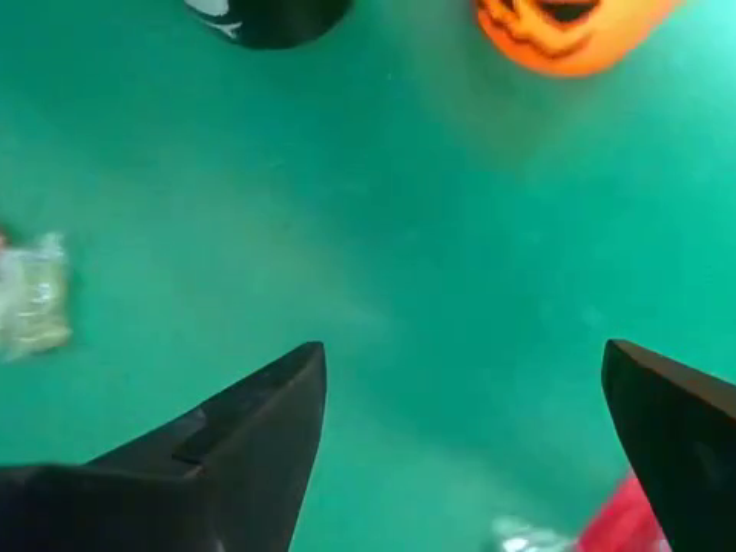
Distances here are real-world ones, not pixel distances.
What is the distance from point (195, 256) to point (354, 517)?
0.546ft

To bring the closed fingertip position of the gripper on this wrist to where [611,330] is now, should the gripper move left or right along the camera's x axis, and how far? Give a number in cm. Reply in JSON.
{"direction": "right", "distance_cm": 11.1}

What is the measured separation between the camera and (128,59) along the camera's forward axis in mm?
311

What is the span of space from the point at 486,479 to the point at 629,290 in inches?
5.13

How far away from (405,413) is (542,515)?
0.090 m

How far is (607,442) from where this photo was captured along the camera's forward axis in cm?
25.4

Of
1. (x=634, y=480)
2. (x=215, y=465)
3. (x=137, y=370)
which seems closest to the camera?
(x=215, y=465)

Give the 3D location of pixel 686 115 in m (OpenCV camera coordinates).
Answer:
(0.188, -0.095, 0.273)

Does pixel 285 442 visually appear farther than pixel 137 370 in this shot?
No

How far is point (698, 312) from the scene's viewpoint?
25.8 cm

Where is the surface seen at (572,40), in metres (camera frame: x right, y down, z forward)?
(0.104, -0.120, 0.241)

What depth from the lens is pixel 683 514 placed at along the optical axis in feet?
0.243

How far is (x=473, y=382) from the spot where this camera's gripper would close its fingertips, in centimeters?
16.7

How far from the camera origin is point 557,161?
0.277m

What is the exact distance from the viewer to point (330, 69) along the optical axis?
0.297m

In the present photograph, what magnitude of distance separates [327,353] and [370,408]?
0.038 meters

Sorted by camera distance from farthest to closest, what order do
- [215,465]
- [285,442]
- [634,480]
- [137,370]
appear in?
[137,370] → [634,480] → [285,442] → [215,465]

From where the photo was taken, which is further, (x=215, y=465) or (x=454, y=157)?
(x=454, y=157)

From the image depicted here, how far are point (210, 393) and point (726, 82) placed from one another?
1.143ft

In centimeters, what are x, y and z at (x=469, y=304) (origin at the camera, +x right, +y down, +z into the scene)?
(5.7, 1.6, 27.1)

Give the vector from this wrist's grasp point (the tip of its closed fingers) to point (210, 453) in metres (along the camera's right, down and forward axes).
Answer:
(-0.043, 0.003, -0.044)

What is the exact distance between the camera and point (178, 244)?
292 millimetres

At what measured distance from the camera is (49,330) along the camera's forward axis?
28.6 cm

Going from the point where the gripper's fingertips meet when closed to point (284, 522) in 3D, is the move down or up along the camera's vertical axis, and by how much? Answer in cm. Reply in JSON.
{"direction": "down", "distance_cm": 2.3}

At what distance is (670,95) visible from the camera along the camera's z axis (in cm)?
27.5

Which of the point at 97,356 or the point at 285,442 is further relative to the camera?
the point at 97,356

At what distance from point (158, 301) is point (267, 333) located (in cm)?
6.4
